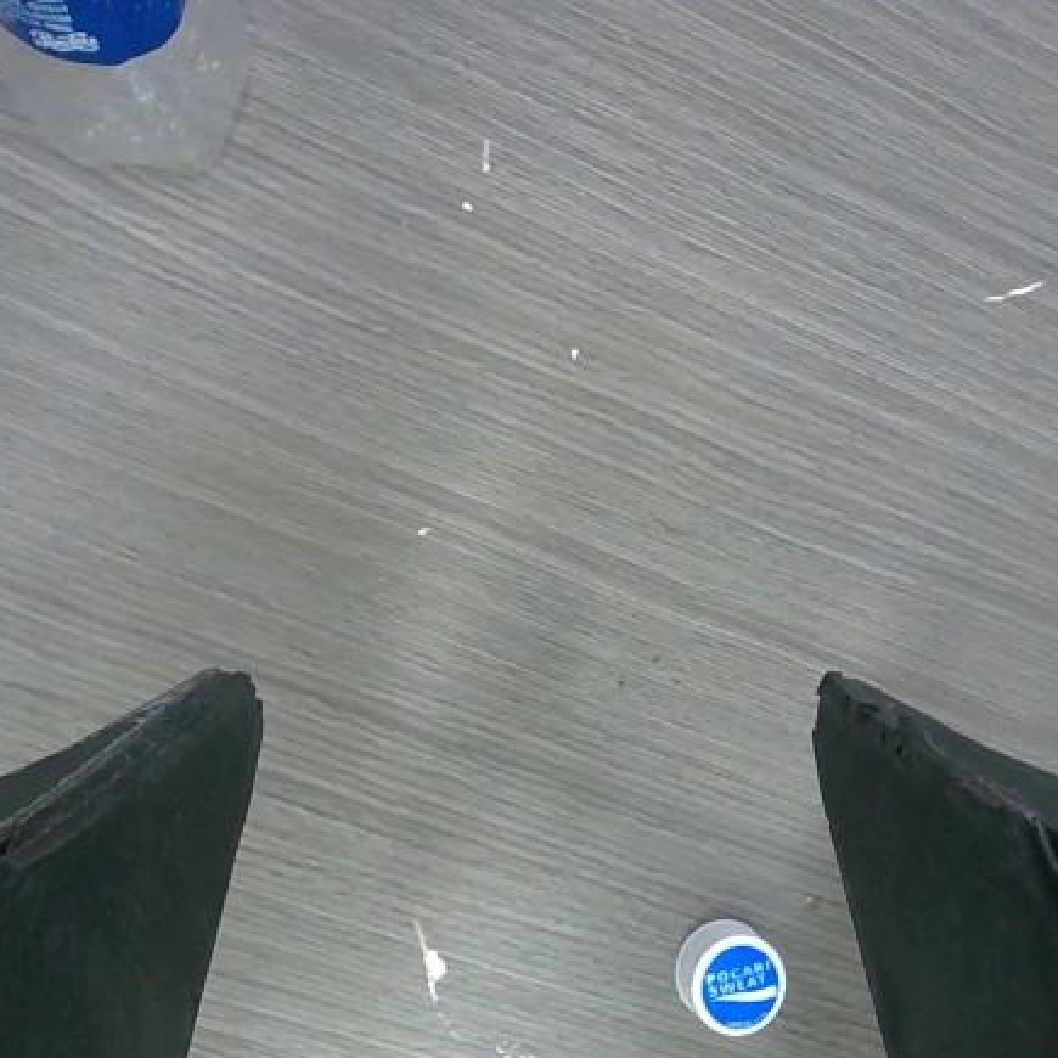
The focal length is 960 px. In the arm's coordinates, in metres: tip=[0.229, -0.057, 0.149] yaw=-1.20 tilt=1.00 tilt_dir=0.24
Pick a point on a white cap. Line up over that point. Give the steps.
White cap: at (730, 974)
Spot straight below the gripper: (444, 699)
Error right in the image ≈ 0.083 m
Error up in the image ≈ -0.079 m
Image right, in the arm's axes = (cos(yaw), sin(yaw)) = (cos(-1.20), sin(-1.20)) = (0.362, -0.932)
Image up, in the arm's axes = (-sin(yaw), cos(yaw)) = (0.932, 0.362)
Move = error right * image right + error up * image up = 0.083 * (0.362, -0.932) + (-0.079) * (0.932, 0.362) = (-0.044, -0.106) m
Goal = tip + move = (0.229, -0.057) + (-0.044, -0.106) = (0.185, -0.163) m
Distance to move = sqrt((-0.044)^2 + (-0.106)^2) = 0.115 m
Lined up before moving (within 0.02 m)? 0.115 >= 0.02, so no
